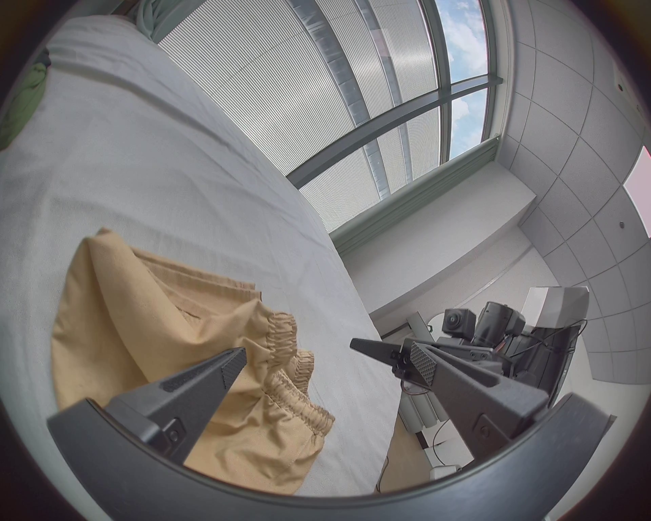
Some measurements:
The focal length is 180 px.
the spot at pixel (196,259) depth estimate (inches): 7.7
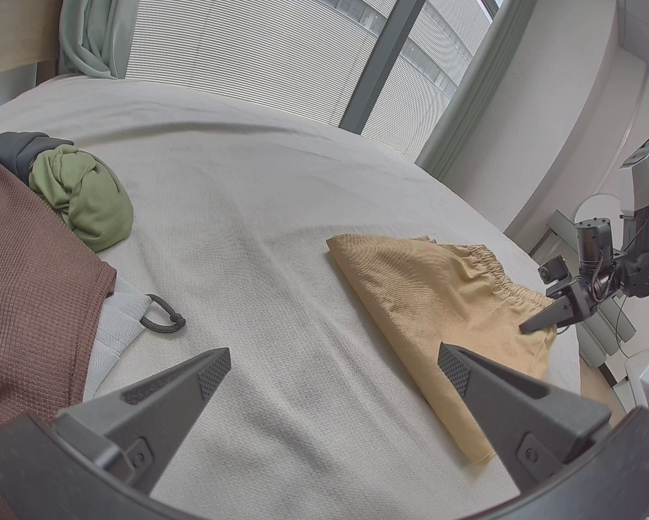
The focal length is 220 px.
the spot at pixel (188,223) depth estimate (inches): 7.7
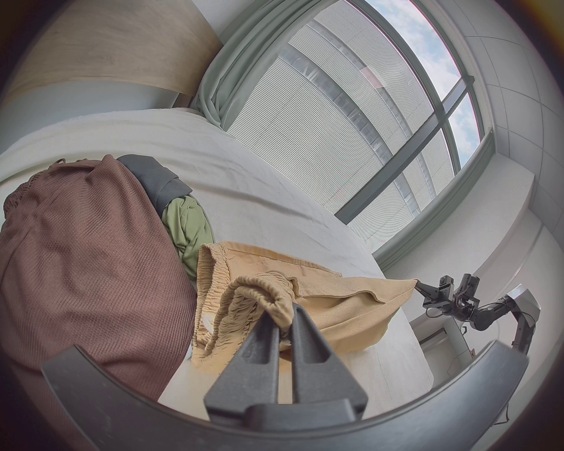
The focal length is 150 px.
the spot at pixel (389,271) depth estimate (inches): 68.6
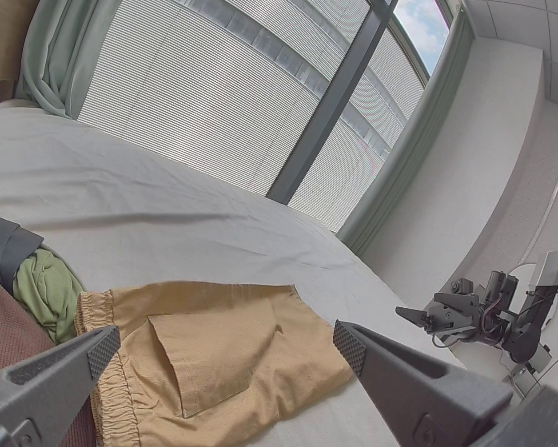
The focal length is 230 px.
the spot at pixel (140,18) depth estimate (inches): 25.9
